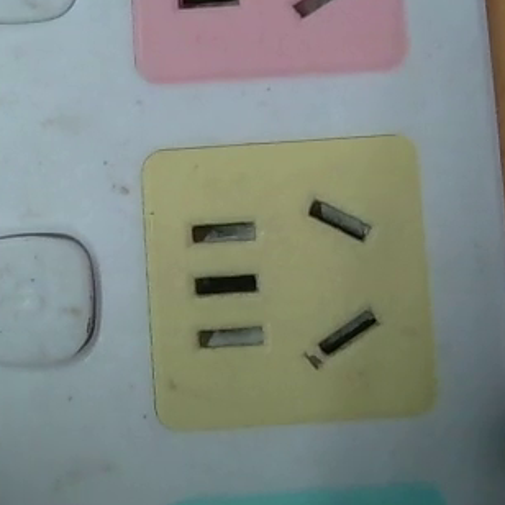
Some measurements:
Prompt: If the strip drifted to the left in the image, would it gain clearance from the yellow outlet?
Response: yes

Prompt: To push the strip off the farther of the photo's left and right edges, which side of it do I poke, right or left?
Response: left

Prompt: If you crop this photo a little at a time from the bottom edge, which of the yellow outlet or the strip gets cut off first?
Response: the yellow outlet

